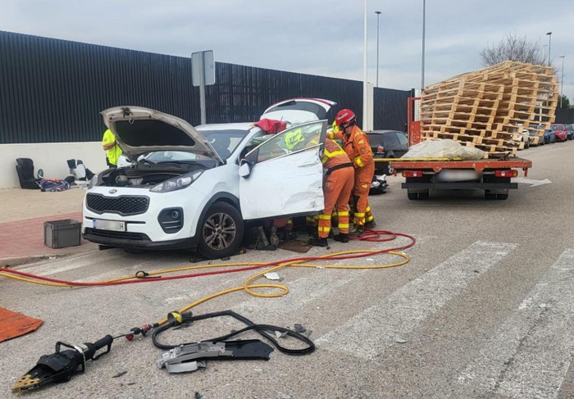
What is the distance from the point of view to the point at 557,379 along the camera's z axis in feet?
10.8

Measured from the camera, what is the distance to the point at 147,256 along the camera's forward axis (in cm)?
686

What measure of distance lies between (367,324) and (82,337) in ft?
7.53

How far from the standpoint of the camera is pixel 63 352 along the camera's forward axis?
3.50 metres

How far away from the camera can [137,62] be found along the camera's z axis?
1630 centimetres

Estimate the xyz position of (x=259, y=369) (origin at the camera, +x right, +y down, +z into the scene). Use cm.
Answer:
(-19, 115, 352)

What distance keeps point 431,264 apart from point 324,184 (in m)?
1.91

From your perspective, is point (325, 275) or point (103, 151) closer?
point (325, 275)

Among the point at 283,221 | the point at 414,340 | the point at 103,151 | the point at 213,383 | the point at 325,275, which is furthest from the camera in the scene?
the point at 103,151

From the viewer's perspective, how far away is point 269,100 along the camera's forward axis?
69.8ft

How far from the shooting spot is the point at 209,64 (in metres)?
9.22

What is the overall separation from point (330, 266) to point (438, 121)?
20.1 feet

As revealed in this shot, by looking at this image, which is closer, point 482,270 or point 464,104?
point 482,270

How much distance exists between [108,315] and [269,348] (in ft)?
5.49

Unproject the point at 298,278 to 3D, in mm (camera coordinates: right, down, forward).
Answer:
(122, 869, 5727)

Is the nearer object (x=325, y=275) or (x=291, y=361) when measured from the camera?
(x=291, y=361)

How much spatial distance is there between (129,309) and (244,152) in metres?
3.00

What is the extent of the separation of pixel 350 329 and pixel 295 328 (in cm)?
44

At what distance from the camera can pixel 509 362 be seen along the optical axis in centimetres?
355

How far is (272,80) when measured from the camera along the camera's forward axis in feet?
70.0

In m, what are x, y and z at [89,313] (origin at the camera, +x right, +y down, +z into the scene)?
(-1.78, 1.03, 4.68)

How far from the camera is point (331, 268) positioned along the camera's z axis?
20.1ft

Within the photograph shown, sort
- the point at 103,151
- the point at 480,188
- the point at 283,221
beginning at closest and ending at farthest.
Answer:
the point at 283,221 → the point at 480,188 → the point at 103,151
